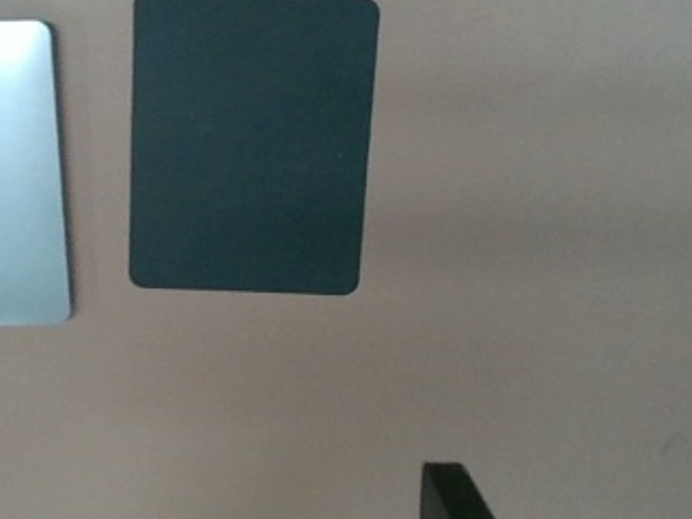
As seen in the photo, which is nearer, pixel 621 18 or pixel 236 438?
pixel 621 18

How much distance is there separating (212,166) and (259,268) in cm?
8.1

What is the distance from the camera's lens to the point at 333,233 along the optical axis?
0.596 m

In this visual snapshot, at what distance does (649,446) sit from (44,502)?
0.463 metres

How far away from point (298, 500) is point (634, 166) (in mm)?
348

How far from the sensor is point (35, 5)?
51.9cm

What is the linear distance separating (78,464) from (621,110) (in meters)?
0.468

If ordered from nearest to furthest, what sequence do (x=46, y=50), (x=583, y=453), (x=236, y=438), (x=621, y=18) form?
(x=46, y=50)
(x=621, y=18)
(x=236, y=438)
(x=583, y=453)

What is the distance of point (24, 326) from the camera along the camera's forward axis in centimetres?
58.1

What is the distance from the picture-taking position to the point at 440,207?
0.604m

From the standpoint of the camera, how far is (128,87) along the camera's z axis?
54.4 cm

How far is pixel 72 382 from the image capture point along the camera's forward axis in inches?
23.58

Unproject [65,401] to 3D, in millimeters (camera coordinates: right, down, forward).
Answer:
(-207, 105, 603)

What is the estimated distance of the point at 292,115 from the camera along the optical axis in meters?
0.566

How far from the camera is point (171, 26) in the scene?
0.536m

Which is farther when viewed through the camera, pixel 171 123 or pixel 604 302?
pixel 604 302

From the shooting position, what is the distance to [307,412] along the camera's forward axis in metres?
0.634

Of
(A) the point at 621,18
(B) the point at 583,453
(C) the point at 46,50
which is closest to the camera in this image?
(C) the point at 46,50

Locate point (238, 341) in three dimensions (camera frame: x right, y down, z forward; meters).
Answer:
(-0.080, 0.059, 0.610)

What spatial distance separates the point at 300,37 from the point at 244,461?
317mm

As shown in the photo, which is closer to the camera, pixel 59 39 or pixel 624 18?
pixel 59 39

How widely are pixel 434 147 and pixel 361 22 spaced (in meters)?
0.101

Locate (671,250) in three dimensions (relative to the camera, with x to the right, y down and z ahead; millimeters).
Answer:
(232, -8, 642)
